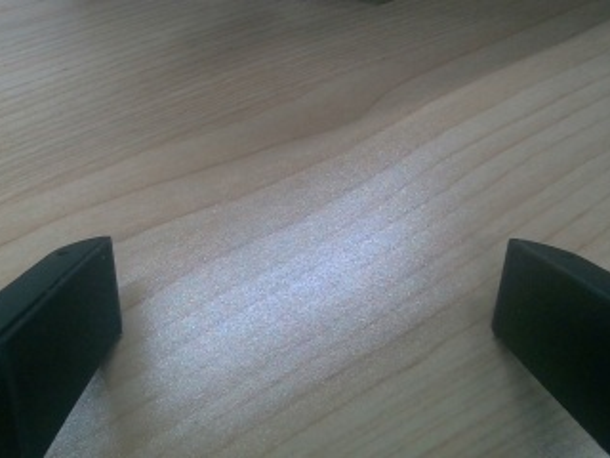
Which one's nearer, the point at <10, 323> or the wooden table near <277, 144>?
The point at <10, 323>.
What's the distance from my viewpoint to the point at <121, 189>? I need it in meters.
Approximately 0.157 meters.
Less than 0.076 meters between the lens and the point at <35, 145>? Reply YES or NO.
NO.
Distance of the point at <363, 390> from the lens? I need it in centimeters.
Approximately 12.7 centimeters.
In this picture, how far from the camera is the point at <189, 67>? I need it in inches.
Approximately 7.5 inches.
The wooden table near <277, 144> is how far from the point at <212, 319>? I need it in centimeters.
Approximately 7.8 centimeters.
